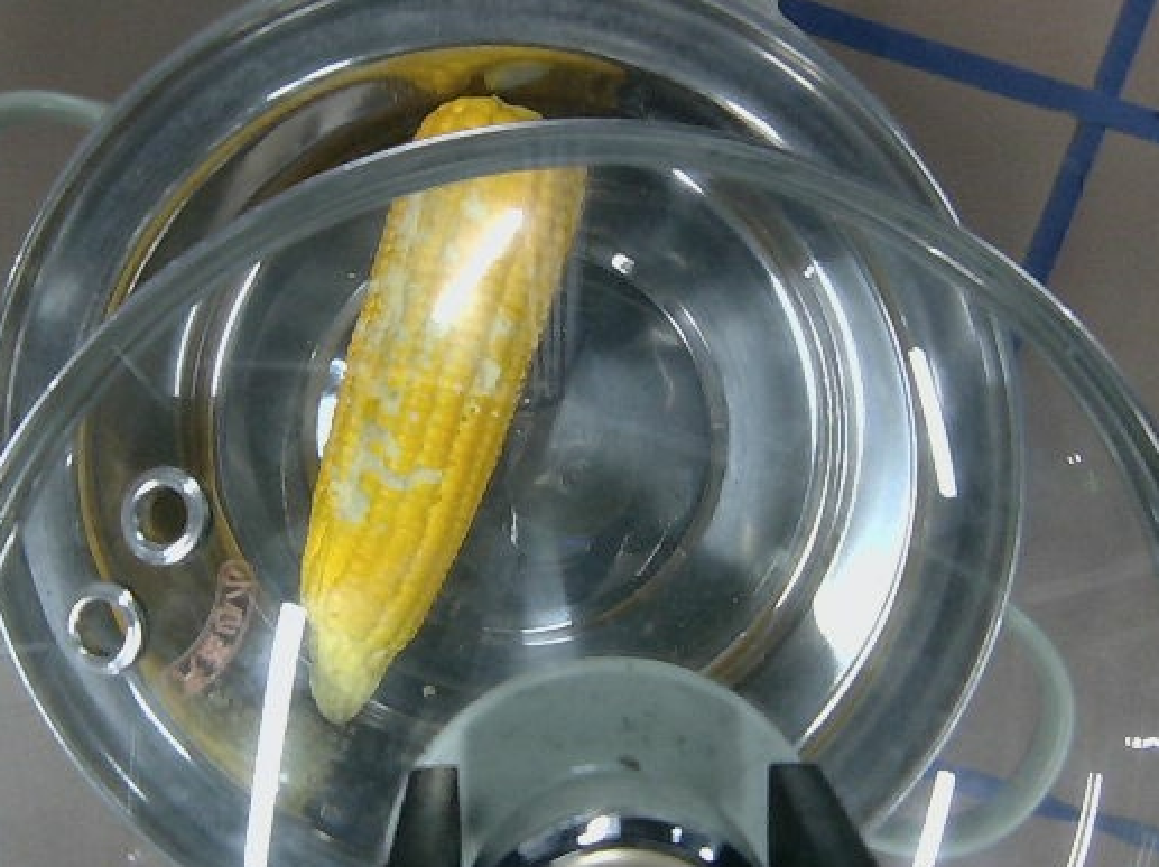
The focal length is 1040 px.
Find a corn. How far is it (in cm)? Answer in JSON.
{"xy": [469, 267], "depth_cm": 26.6}
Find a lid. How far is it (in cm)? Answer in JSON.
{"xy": [758, 482], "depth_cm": 31.3}
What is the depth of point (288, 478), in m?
0.279
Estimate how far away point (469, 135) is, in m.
0.183
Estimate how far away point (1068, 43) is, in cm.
34.3
